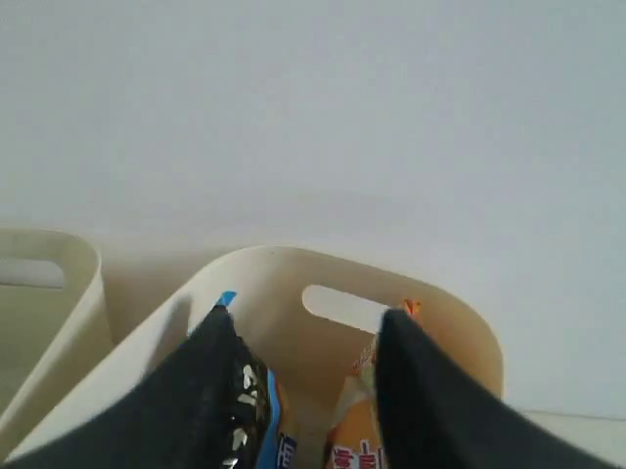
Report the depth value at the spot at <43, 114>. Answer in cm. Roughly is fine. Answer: 29 cm
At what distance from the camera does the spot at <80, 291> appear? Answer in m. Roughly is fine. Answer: 0.34 m
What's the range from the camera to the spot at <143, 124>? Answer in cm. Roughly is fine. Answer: 29 cm
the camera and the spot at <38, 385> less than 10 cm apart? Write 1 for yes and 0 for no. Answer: 0
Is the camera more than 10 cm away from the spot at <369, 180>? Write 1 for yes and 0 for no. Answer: 1
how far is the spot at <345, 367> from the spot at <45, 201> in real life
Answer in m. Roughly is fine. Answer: 0.23 m
